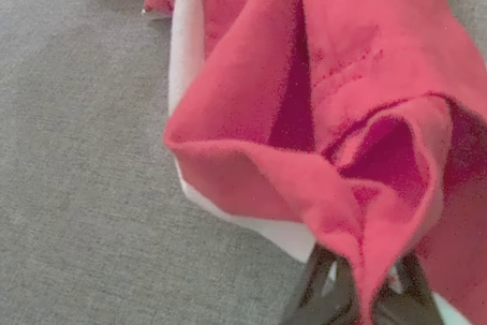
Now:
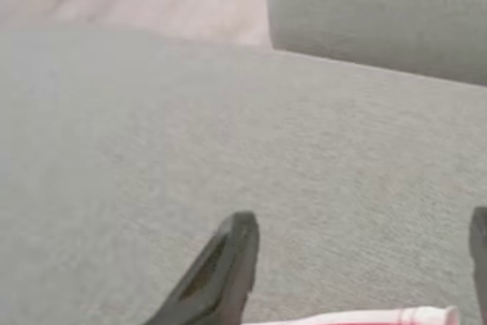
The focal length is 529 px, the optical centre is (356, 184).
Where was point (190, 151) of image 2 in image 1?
out of view
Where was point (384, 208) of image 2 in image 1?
out of view
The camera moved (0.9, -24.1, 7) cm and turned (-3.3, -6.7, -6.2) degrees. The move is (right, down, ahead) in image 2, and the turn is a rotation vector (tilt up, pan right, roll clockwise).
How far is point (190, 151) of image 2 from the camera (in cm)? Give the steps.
Same point in image 1: out of view, so can't triangulate
Estimated depth ≈ 30.3 cm
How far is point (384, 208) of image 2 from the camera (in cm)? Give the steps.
Same point in image 1: out of view, so can't triangulate
Estimated depth ≈ 24.4 cm
